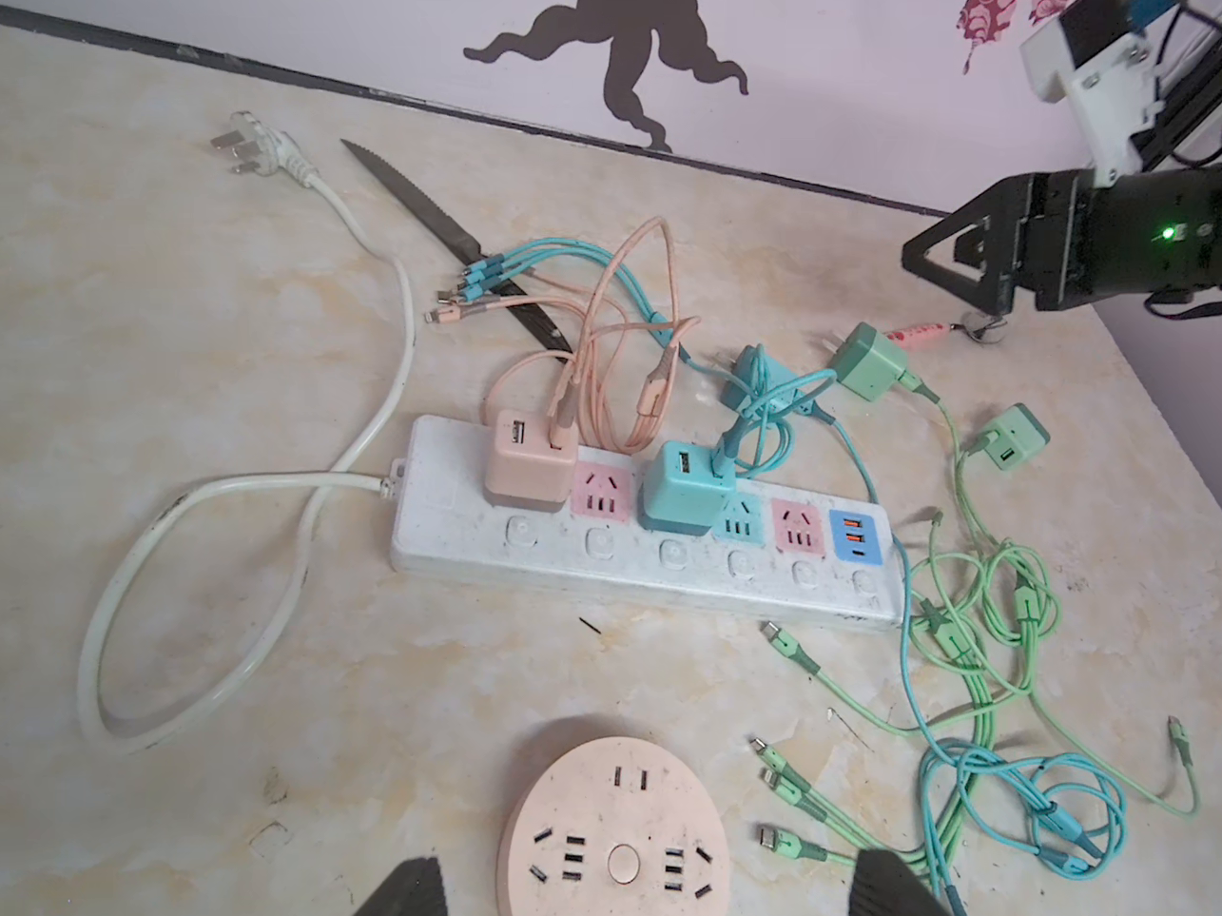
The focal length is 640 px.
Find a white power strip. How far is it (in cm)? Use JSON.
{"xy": [795, 559], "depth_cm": 38.0}
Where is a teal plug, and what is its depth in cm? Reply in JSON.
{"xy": [687, 492], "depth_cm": 32.3}
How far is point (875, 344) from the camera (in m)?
0.484
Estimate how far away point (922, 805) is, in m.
0.367
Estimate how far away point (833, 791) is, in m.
0.355
